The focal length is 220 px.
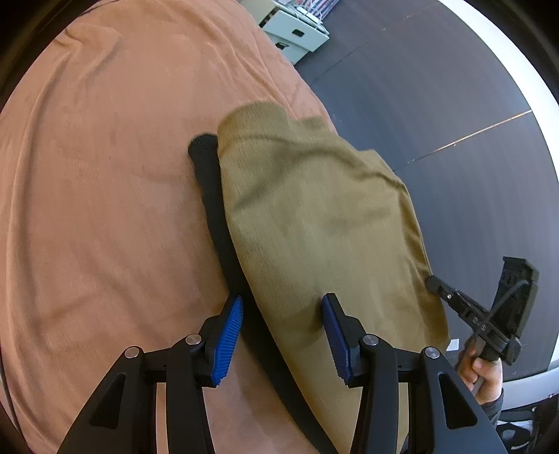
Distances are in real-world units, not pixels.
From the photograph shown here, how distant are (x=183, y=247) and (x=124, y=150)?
0.09 m

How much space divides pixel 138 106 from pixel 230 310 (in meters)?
0.18

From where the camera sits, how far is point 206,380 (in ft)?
0.21

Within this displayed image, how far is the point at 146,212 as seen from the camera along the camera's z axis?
12.4cm

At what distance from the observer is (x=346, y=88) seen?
92.8 cm

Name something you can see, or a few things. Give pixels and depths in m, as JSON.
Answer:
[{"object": "orange bedspread", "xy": [105, 175], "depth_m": 0.108}, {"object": "tan knit garment", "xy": [314, 224], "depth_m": 0.151}, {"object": "black garment", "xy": [213, 196], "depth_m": 0.145}]

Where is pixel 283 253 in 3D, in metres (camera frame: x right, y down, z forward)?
(0.001, 0.007, 0.126)

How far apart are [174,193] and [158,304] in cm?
7.7

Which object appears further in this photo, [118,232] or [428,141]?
[428,141]

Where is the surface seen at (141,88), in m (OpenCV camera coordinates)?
(-0.129, -0.141, 0.130)

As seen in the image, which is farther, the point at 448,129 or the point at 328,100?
the point at 328,100

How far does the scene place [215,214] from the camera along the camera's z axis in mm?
145

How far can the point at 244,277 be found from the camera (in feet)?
0.47

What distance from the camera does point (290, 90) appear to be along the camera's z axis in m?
0.26

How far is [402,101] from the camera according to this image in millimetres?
761

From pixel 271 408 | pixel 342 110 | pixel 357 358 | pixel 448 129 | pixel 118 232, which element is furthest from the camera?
pixel 342 110

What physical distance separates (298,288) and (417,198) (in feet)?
3.46

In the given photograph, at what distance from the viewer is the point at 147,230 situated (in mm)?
122
